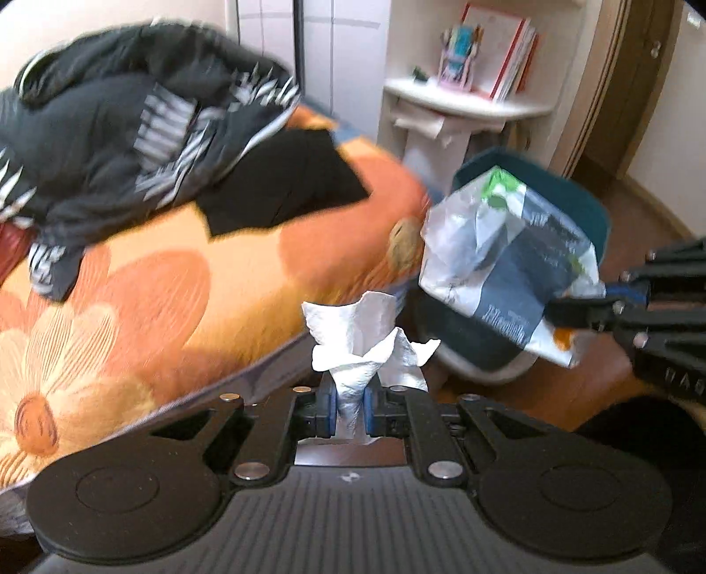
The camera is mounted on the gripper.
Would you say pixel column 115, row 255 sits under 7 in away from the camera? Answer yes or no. no
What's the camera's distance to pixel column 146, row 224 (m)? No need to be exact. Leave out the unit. 0.39
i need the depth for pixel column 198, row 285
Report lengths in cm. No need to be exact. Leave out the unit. 34
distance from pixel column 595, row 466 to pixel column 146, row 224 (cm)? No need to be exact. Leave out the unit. 49
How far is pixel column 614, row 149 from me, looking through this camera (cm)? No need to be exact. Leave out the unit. 138
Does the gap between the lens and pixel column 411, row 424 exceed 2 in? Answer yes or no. yes
